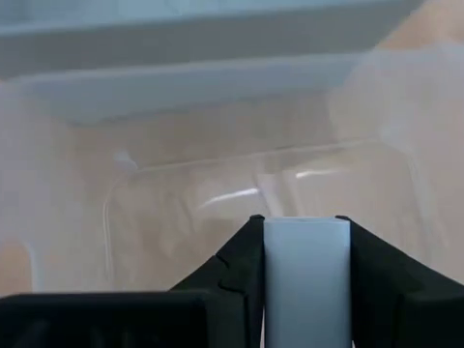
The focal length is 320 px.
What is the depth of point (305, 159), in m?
0.180
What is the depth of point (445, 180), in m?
0.193
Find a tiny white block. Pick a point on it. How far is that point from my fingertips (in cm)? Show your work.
Where the fingertips would meet: at (298, 228), depth ≈ 10.9 cm
Tiny white block: at (306, 275), depth ≈ 8.0 cm
Forward = object depth - fingertip depth = 8.0 - 10.9 = -2.9 cm
Right of the fingertips ≈ -0.1 cm
Down from the fingertips ≈ 0.7 cm
Total distance = √(forward² + right² + down²) = √((-2.9)² + (-0.1)² + 0.7²) = 3.0 cm
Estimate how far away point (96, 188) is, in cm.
15.9
